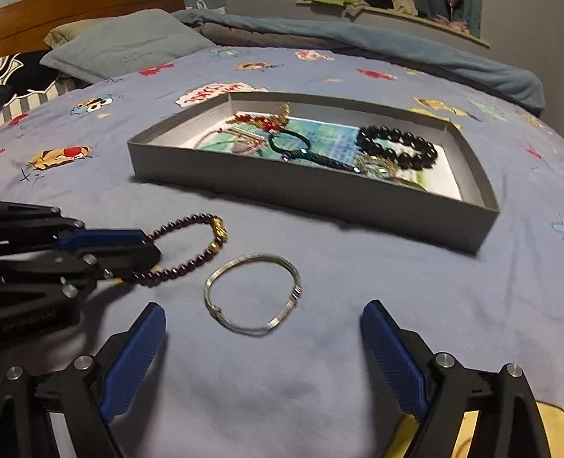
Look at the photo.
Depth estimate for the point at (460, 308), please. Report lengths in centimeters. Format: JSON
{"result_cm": 12.0}
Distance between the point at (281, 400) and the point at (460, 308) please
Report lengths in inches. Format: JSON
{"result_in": 4.0}
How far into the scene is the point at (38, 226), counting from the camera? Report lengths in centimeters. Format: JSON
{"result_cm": 11.3}
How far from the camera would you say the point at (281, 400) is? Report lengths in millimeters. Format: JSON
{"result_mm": 96}
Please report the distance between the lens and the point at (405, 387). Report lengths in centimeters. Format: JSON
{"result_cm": 6.9}
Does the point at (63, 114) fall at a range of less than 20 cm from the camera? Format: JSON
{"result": false}
